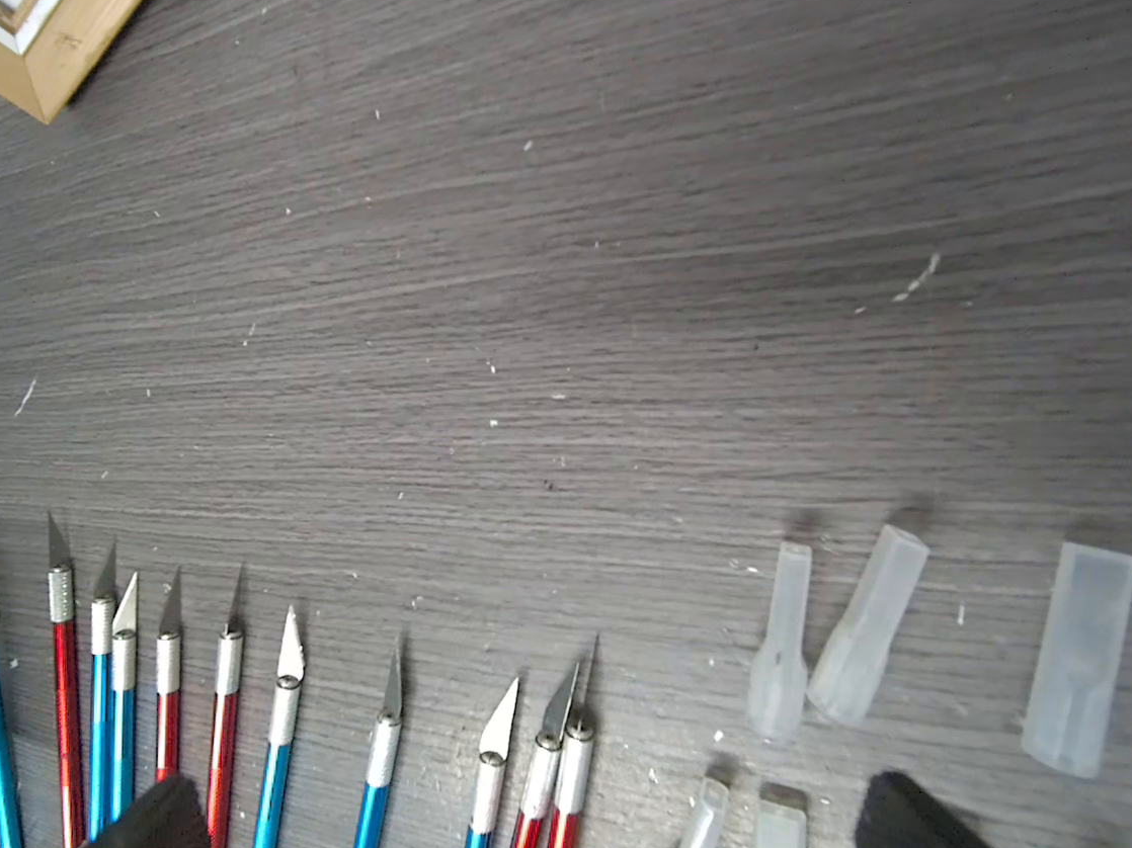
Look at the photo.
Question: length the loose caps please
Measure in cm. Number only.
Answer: 4.1

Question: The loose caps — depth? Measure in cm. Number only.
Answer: 13.3

